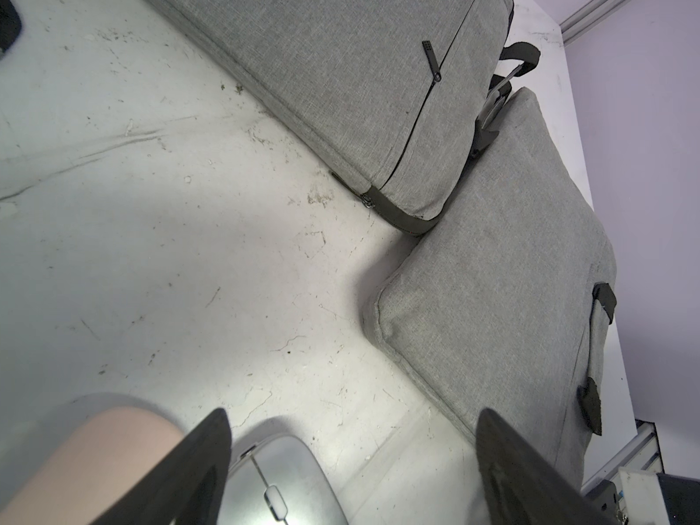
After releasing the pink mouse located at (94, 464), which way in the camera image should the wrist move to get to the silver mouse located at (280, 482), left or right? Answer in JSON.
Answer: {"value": "right"}
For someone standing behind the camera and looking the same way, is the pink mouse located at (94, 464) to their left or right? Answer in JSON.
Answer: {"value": "left"}
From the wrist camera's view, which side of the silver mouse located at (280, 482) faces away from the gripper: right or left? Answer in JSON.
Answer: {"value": "left"}
